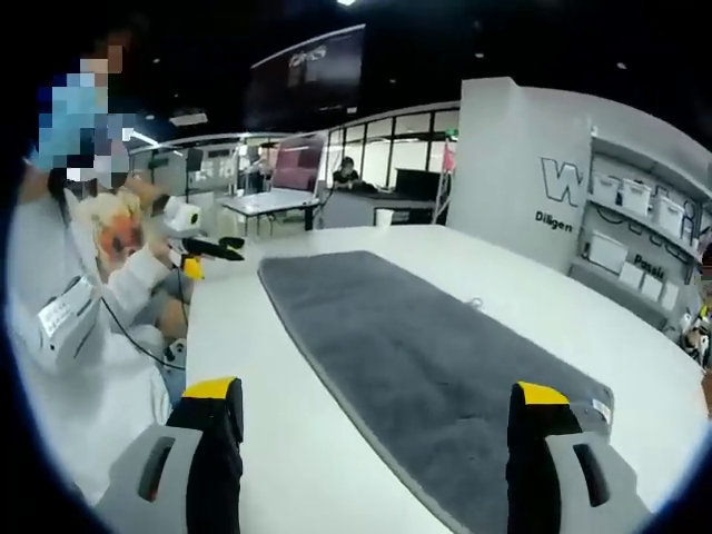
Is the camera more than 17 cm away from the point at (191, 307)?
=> yep
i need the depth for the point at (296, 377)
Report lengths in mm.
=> 254 mm
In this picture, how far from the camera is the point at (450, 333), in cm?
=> 35.8 cm
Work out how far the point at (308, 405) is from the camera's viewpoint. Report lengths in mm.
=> 221 mm
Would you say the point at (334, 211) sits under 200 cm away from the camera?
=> nope
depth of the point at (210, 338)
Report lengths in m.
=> 0.283 m
